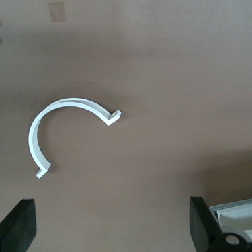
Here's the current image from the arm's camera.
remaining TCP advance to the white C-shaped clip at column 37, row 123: 0.293 metres
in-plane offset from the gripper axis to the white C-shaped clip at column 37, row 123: 0.154 metres left and 0.003 metres up
